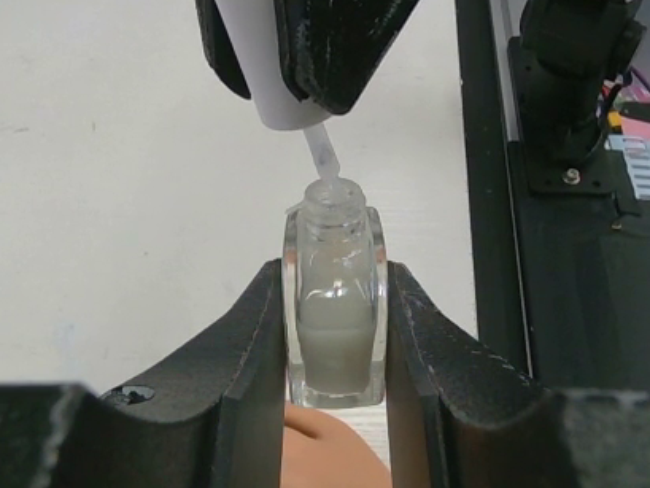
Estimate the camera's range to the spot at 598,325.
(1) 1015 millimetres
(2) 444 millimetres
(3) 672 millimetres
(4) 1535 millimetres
(2) 444 millimetres
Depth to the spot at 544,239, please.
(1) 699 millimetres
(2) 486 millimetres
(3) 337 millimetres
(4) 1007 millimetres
(2) 486 millimetres
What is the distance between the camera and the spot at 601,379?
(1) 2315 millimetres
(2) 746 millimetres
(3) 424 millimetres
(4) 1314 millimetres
(3) 424 millimetres
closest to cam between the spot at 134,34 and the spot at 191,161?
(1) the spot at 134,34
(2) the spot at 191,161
(2) the spot at 191,161
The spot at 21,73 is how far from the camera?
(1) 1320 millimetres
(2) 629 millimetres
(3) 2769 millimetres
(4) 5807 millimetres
(2) 629 millimetres
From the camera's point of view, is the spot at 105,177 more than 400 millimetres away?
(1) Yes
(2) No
(1) Yes
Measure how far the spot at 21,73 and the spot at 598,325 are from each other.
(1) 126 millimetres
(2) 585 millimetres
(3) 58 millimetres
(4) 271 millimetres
(2) 585 millimetres
